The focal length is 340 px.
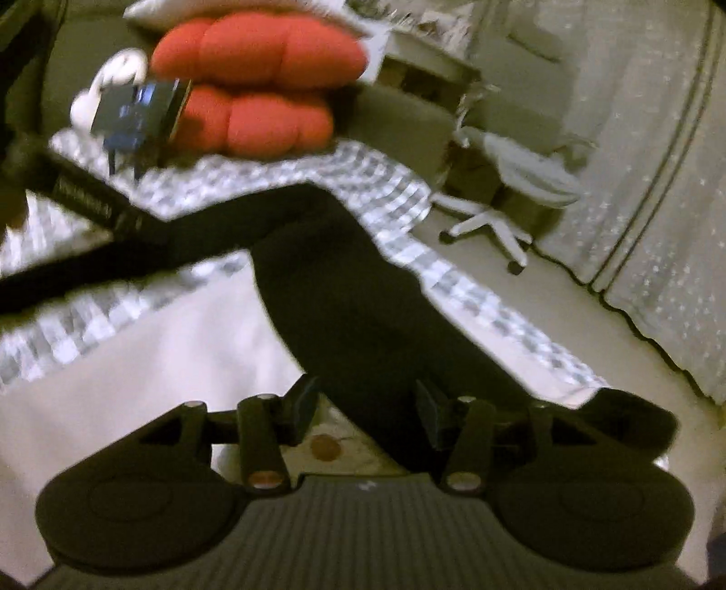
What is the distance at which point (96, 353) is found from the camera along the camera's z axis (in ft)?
0.475

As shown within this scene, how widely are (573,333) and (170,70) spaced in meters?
1.410

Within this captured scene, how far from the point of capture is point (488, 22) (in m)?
1.242

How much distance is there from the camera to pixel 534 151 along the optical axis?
130.1 centimetres

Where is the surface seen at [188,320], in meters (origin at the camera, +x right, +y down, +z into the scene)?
(-0.107, 0.012, 0.186)

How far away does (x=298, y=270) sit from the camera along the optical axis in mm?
232

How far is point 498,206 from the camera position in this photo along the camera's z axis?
1.371 m

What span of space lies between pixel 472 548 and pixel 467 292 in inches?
11.72

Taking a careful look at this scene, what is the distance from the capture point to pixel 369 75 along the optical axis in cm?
92.0

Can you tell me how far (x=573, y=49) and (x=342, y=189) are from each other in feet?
5.174

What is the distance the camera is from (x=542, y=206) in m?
1.471

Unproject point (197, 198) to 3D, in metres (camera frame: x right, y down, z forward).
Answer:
(-0.163, -0.100, 0.291)

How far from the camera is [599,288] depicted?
1.374 metres

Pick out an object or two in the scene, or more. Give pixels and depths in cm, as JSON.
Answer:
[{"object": "black strap", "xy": [86, 195], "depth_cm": 14.2}]

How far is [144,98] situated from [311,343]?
34.8 cm

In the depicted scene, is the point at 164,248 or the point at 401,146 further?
the point at 401,146

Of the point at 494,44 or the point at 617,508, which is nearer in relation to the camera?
the point at 617,508

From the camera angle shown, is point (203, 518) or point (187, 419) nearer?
point (203, 518)
